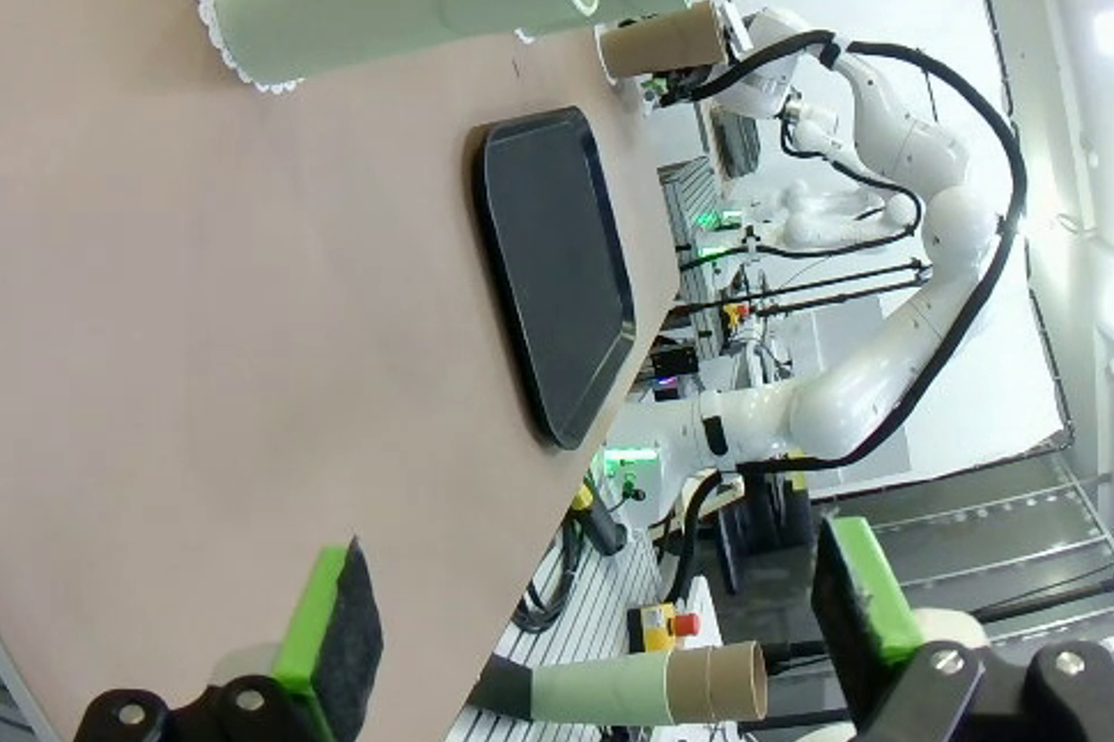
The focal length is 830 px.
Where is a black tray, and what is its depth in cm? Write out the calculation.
Location: (540, 196)
Endpoints: (522, 120), (594, 417)
Size in the image = sqrt((594 - 522)^2 + (417 - 120)^2) = 306 px
Physical size ≈ 27.7 cm
Distance = focal length * physical size / size in the image = 830 * 27.7 / 306 = 75.1 cm
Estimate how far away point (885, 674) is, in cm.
9.8
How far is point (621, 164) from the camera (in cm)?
115.5
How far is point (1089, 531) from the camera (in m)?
3.83
